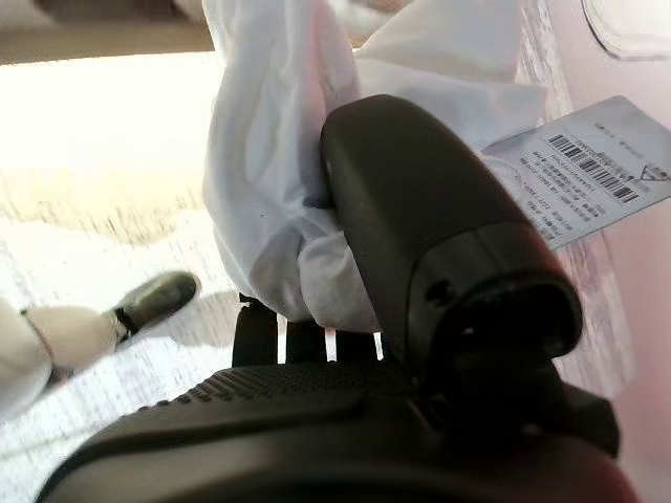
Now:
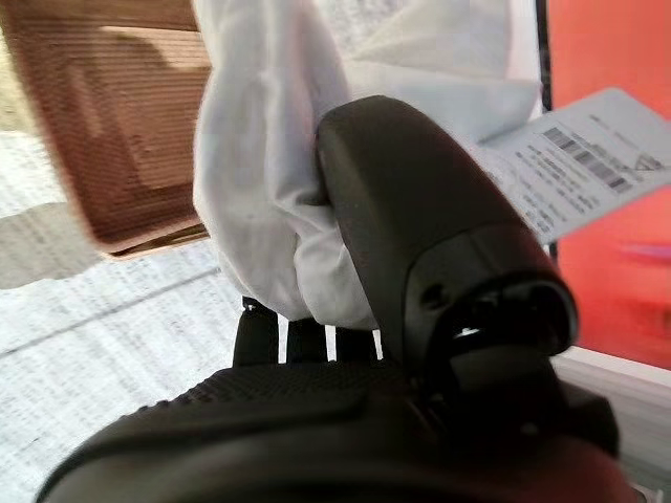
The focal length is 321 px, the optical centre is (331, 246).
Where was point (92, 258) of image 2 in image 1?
hidden
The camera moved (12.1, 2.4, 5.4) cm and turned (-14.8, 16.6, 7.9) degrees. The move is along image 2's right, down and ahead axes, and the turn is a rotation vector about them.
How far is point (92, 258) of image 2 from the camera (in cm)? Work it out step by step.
In image 1: hidden, so can't triangulate
Estimated depth ≈ 60.7 cm
